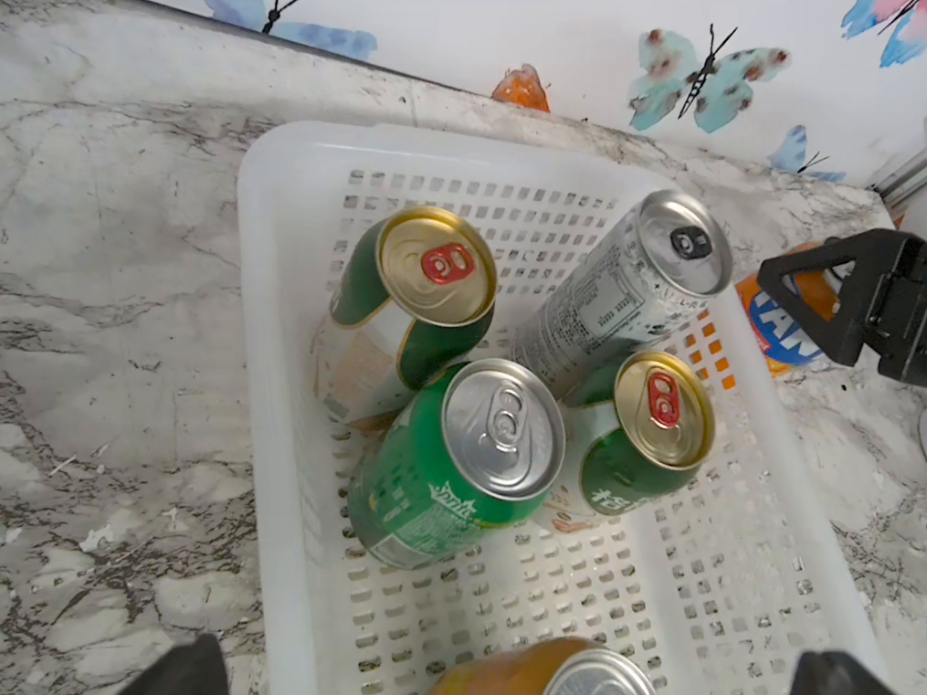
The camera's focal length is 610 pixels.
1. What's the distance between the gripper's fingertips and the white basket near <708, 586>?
29.2 cm
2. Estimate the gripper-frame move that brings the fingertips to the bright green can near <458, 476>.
1.7 cm left, then 5.7 cm down, then 11.4 cm forward
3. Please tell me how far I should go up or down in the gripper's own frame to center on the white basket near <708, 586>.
19.2 cm down
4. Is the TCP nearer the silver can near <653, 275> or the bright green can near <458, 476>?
The bright green can
